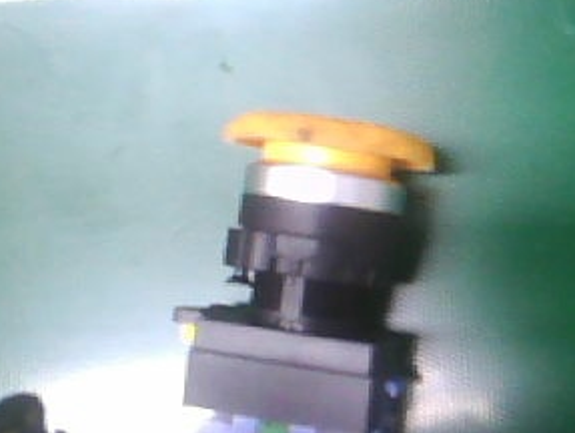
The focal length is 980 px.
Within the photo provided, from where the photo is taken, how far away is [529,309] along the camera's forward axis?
18.3cm

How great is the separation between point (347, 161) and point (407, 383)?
4.6 cm

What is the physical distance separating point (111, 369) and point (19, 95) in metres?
0.060

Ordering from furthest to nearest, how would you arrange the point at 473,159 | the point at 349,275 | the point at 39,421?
the point at 473,159
the point at 349,275
the point at 39,421

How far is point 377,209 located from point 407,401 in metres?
0.042

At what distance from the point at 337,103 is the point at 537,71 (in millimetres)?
40

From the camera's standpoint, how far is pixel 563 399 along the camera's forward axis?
0.180m

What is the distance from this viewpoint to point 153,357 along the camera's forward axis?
19.7cm

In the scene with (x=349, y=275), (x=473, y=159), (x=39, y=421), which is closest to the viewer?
(x=39, y=421)

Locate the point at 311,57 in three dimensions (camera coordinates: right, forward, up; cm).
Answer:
(0.5, 19.8, 3.2)

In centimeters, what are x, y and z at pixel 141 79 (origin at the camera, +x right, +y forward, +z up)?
(-3.0, 20.5, 2.8)

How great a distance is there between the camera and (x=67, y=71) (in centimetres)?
20.8

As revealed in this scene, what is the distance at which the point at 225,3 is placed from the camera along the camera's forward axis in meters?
0.203

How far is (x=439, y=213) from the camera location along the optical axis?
0.189 m

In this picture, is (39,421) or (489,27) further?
(489,27)

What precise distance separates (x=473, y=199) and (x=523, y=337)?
0.091 ft

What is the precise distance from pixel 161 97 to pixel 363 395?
0.265 ft

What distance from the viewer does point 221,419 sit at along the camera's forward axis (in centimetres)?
15.9

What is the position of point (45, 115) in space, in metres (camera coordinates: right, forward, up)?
(-0.050, 0.208, 0.021)

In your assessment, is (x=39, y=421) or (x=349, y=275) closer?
(x=39, y=421)

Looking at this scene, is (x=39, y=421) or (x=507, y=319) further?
(x=507, y=319)

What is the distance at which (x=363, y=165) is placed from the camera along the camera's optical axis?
0.544 feet

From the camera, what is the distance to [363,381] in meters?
0.155
